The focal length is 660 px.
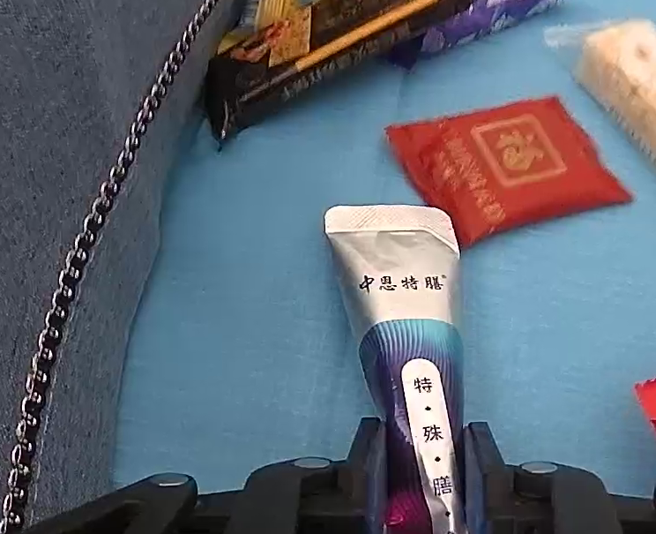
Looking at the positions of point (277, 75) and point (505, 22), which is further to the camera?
point (505, 22)

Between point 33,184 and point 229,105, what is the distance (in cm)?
11.4

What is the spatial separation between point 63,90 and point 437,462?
125mm

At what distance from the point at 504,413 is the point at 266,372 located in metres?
0.072

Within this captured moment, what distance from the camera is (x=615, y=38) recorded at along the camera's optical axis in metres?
0.253

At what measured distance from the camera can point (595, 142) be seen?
0.821ft

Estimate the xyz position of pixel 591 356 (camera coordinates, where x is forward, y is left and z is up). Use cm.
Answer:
(19.7, -8.4, -2.9)

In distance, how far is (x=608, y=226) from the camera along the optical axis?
22.7 cm

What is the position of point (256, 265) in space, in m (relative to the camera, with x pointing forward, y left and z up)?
(0.218, 0.024, 0.001)

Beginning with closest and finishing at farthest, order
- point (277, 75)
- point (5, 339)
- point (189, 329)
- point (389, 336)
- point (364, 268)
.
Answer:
point (5, 339)
point (389, 336)
point (364, 268)
point (189, 329)
point (277, 75)

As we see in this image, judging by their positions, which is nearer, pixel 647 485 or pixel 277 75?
pixel 647 485

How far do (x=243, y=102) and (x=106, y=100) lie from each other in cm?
8.1

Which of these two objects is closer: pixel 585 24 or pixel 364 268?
pixel 364 268

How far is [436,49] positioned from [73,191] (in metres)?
0.170

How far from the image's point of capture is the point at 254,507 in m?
0.087

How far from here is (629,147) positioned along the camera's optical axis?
0.249 m

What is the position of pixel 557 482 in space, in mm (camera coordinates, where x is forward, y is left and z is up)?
(92, -34, -33)

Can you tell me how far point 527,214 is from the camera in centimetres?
22.0

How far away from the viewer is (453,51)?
0.279m

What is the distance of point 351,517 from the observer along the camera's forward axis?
0.303 feet

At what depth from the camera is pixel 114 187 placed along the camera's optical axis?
186 millimetres

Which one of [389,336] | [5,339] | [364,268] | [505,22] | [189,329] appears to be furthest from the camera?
[505,22]

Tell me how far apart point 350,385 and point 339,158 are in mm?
91
